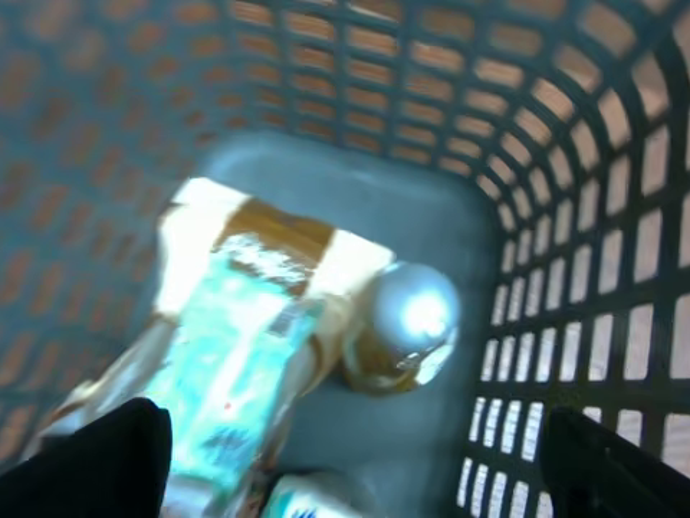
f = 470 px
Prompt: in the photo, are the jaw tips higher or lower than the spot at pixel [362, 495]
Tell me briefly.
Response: The jaw tips are higher in the photo.

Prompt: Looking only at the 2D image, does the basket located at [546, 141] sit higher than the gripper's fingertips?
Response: Yes.

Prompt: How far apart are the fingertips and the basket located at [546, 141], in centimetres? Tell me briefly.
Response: Distance from the claw tips to the basket located at [546, 141] is estimated at 21.4 centimetres.

